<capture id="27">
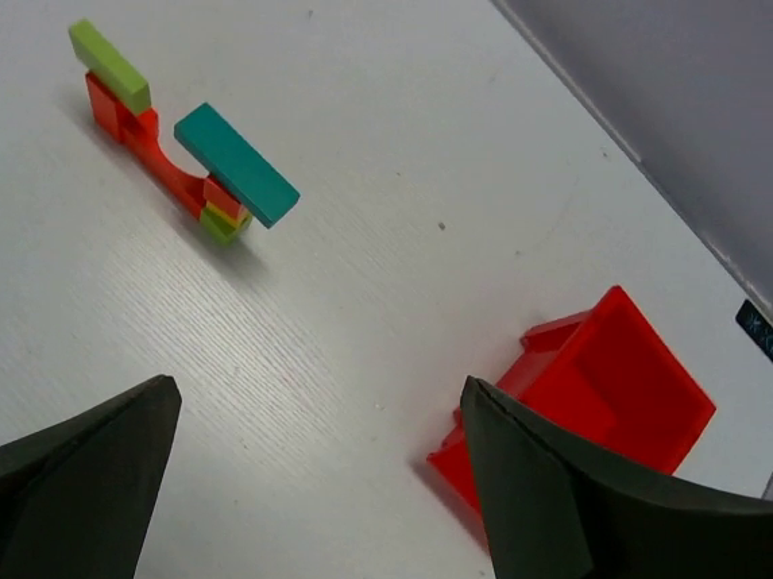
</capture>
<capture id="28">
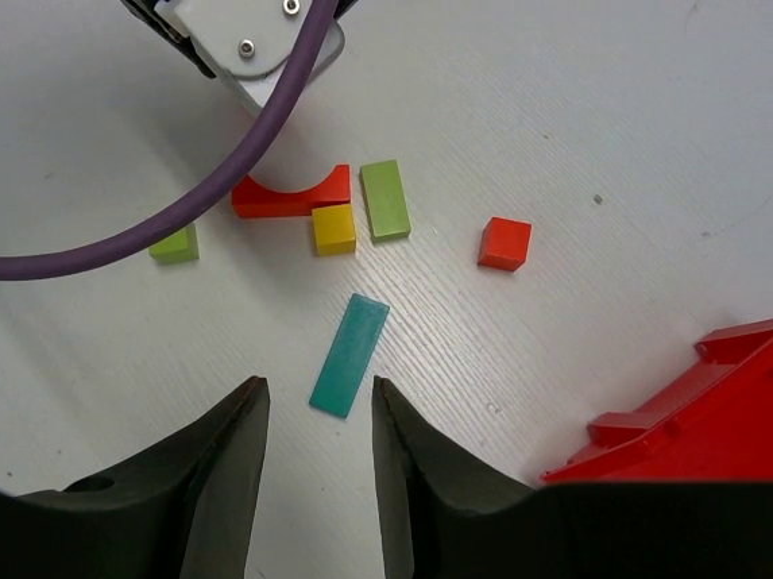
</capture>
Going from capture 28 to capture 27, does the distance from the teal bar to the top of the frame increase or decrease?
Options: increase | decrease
decrease
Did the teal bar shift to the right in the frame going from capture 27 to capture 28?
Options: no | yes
yes
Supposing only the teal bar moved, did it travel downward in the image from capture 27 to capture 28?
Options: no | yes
yes
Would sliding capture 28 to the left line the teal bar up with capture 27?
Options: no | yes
yes
